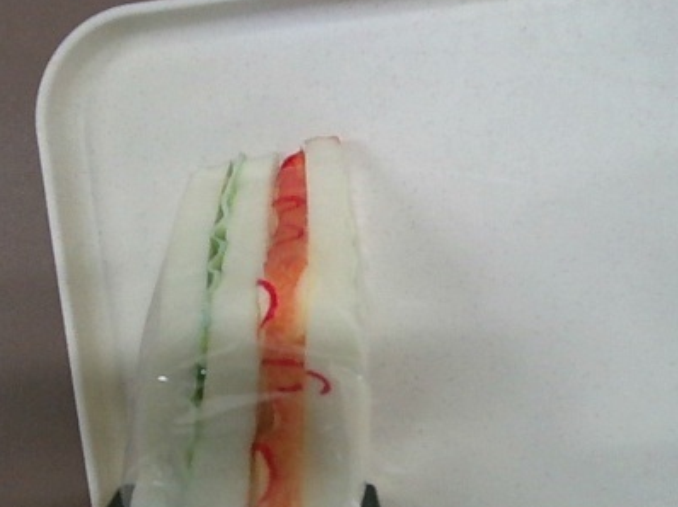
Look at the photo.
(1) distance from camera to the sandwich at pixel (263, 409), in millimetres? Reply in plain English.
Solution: From the lens, the sandwich at pixel (263, 409) is about 135 mm away.
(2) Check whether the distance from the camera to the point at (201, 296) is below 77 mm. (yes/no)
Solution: no
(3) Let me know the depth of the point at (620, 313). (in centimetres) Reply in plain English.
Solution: The distance from the camera to the point at (620, 313) is 20.3 cm.
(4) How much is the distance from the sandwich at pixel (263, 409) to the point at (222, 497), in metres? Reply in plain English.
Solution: The point at (222, 497) lies at a distance from the sandwich at pixel (263, 409) of about 0.019 m.
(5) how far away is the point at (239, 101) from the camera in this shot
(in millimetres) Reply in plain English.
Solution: The estimated depth of the point at (239, 101) from the camera is 208 mm.
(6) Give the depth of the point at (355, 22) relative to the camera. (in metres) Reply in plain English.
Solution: Relative to the camera, the point at (355, 22) sits at a depth of 0.205 m.
